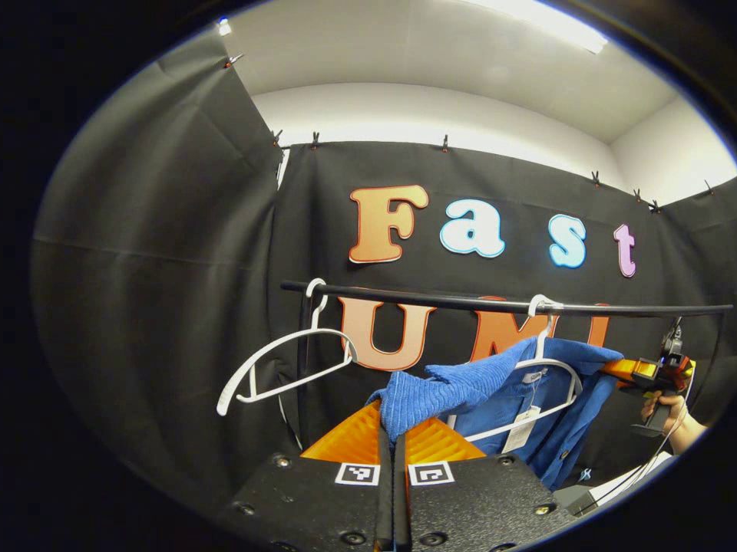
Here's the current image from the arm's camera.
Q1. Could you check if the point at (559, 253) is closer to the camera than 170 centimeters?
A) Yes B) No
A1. A

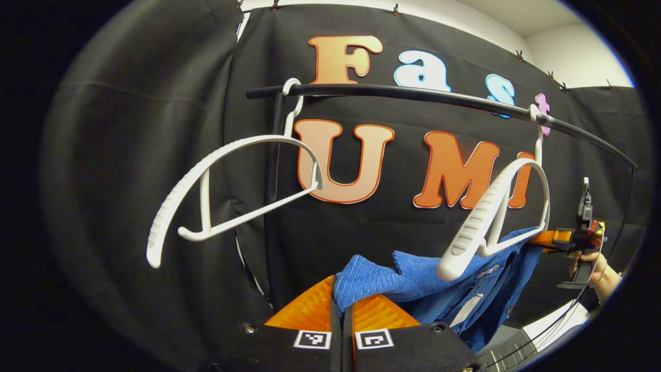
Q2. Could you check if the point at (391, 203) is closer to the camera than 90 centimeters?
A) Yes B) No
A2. A

